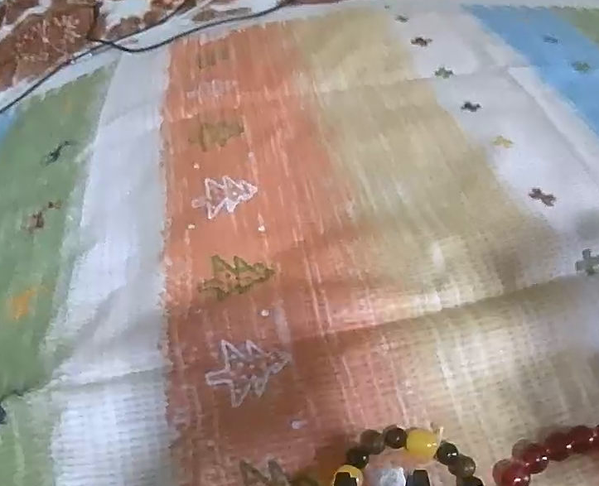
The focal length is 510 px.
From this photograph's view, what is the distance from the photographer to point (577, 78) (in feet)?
1.306

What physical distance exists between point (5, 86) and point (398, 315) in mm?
598

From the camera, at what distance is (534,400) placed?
0.677 ft

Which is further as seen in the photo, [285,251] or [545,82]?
[545,82]

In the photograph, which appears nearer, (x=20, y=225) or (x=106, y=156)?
(x=20, y=225)

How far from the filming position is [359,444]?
20.4 cm

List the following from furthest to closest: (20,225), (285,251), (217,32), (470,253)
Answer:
(217,32), (20,225), (285,251), (470,253)

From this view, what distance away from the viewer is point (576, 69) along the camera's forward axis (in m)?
0.411

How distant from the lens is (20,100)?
517 millimetres

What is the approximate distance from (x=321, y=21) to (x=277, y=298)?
35.6 cm

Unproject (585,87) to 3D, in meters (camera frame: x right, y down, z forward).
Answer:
(0.240, -0.152, 0.386)

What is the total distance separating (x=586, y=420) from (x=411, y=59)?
1.114 ft

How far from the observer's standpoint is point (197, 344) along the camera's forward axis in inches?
9.89

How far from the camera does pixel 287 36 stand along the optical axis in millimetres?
485

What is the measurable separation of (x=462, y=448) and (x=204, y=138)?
0.926ft

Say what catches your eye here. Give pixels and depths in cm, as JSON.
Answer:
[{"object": "striped cloth", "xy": [287, 218], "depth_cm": 30.6}]

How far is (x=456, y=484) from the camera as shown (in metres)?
0.186

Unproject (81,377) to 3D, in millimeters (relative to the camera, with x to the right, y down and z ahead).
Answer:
(-117, 64, 245)
